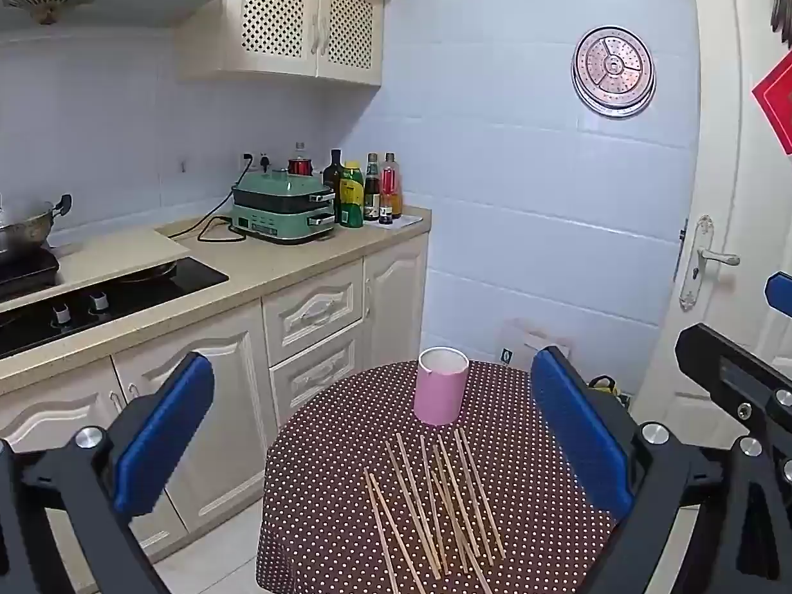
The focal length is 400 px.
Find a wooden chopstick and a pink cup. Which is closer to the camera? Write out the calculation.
Wooden chopstick: at (403, 551), depth ≈ 37.0 cm
Pink cup: at (442, 402), depth ≈ 58.8 cm
Compare the depths: 37.0 < 58.8
Closer: wooden chopstick
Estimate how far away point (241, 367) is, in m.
0.94
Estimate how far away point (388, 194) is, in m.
1.54
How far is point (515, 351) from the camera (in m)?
1.27
